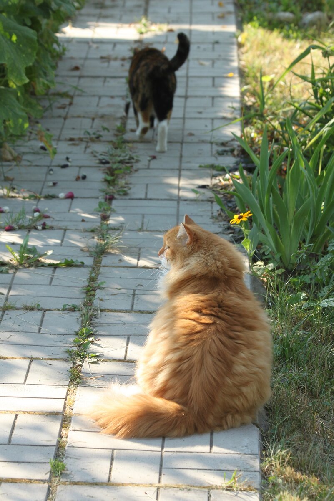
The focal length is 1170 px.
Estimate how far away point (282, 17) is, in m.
17.828
